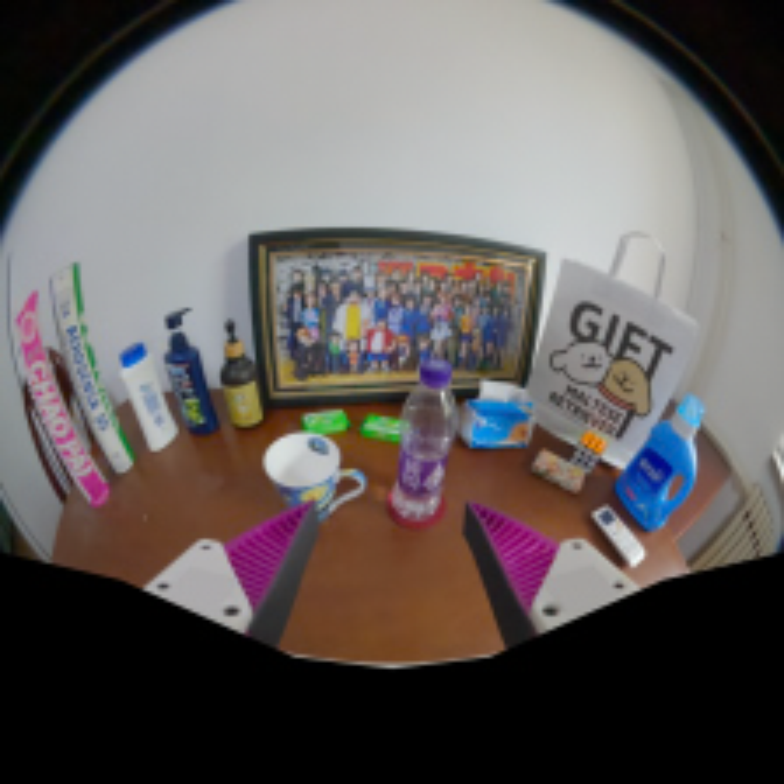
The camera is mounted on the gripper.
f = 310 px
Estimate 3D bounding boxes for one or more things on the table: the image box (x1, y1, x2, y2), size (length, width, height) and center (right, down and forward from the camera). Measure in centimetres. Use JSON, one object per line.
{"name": "plastic bottle with purple cap", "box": [388, 357, 458, 528], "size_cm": [6.8, 3.2, 23.4], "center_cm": [3.7, 8.5, 34.3]}
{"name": "white blue mug", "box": [262, 434, 368, 522], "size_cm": [10.9, 9.4, 10.9], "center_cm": [-10.3, 12.0, 38.5]}
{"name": "green small packet", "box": [360, 416, 402, 441], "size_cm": [6.5, 3.6, 2.6], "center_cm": [-2.0, 6.9, 54.7]}

